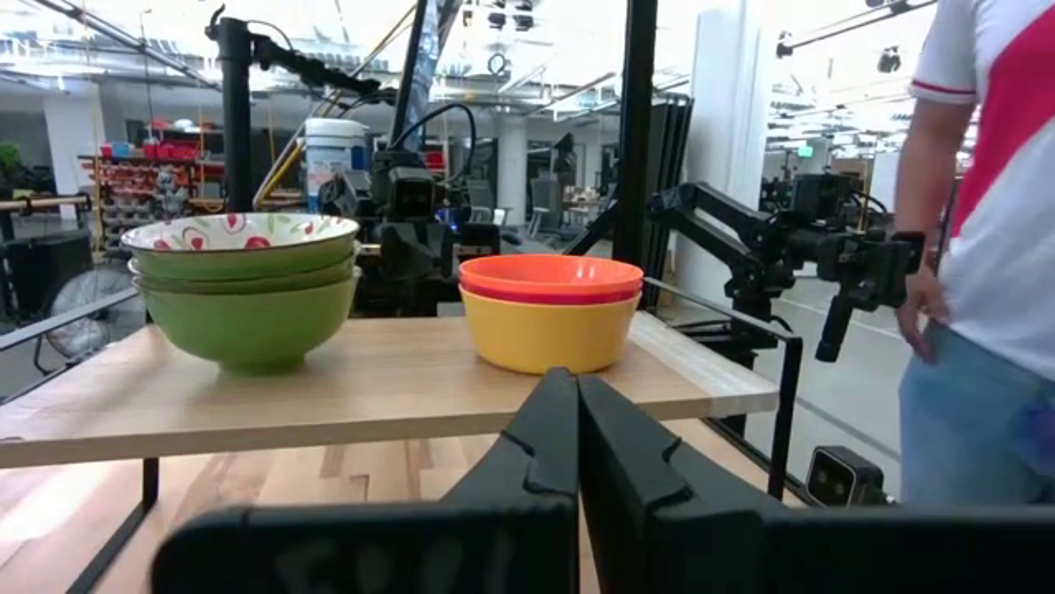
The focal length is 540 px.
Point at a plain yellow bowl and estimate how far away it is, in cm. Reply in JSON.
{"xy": [533, 339], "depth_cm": 31.7}
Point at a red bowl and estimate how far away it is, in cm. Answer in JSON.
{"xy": [503, 296], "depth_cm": 31.5}
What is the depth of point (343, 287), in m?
0.325
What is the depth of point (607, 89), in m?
4.096
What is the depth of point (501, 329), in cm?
32.2
